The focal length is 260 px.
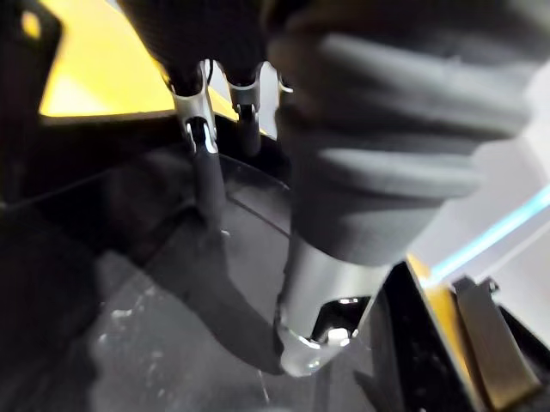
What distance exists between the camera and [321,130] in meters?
0.058

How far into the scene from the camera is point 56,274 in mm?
143

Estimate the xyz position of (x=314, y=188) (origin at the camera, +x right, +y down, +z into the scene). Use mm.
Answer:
(8, -6, 62)

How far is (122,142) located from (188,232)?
0.234 feet

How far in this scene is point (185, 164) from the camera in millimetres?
195

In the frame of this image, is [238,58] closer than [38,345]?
Yes

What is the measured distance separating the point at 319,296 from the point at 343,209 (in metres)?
0.029

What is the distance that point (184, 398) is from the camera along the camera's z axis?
0.116 m

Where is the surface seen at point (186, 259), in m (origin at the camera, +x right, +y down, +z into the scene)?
(-0.058, 0.027, 0.155)

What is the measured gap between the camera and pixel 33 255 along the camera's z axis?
0.141 m

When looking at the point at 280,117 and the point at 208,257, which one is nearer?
the point at 280,117

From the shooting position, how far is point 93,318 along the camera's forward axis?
5.20 inches

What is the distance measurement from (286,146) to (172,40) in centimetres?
5.8

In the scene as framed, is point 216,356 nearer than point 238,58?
No

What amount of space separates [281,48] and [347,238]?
0.149 feet

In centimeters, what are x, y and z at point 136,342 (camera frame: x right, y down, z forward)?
(-7.3, 6.4, 13.0)

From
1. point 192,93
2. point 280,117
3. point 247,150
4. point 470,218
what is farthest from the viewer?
point 470,218

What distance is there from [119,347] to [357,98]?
151mm

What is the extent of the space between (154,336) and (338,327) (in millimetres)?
101

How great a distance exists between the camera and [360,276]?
0.070 metres

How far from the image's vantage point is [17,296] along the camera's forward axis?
0.406 ft

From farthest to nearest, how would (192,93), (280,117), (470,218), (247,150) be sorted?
(470,218), (247,150), (192,93), (280,117)

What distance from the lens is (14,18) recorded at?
9.7cm
